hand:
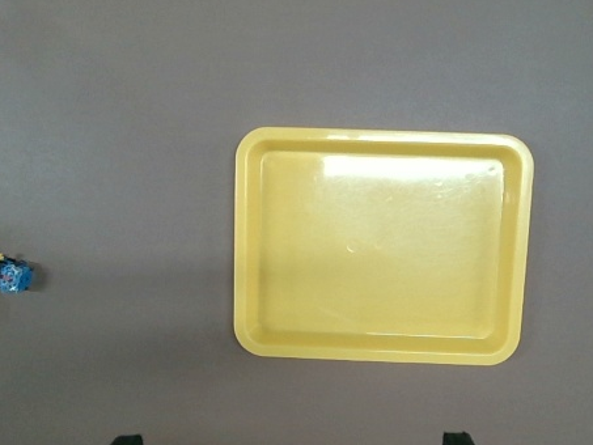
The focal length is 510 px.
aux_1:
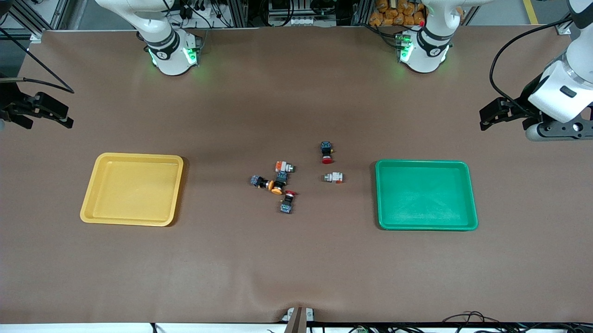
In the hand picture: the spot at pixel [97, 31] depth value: 618 millimetres
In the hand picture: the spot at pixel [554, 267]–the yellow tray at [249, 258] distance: 358 millimetres
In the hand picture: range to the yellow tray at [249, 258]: 594 millimetres
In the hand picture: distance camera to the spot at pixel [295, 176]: 602 millimetres
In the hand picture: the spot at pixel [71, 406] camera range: 645 millimetres
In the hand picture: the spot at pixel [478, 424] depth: 592 millimetres
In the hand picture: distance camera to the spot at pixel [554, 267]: 575 millimetres
